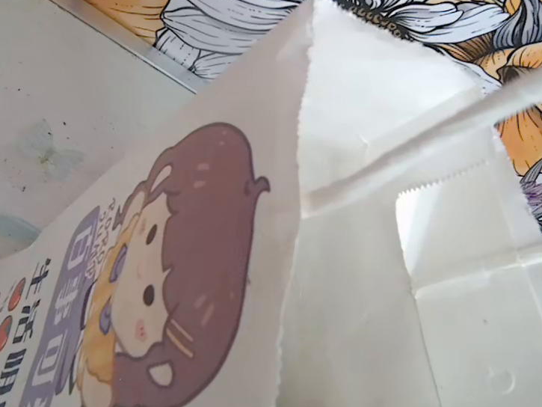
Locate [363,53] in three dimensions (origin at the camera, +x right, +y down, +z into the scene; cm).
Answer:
(3.0, -4.7, 16.2)

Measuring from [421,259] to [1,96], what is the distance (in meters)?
0.305

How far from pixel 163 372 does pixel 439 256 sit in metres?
0.127

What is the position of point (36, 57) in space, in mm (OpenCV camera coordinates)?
(-183, -107, 379)

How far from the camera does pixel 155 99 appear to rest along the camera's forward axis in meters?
0.448

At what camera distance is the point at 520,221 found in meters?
0.190

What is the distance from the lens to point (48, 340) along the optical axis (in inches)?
7.23

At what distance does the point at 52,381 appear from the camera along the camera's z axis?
0.546 feet

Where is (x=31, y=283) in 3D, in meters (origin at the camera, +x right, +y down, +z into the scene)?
(-0.108, 0.033, 0.227)

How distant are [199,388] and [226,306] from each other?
16mm

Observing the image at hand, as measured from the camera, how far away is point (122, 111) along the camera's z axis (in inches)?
16.44

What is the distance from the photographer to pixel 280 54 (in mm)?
133

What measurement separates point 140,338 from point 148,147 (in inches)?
2.64

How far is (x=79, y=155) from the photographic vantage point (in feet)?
1.237

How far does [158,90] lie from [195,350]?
0.379 m

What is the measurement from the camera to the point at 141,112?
0.432 m

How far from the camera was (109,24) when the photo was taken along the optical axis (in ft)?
1.506
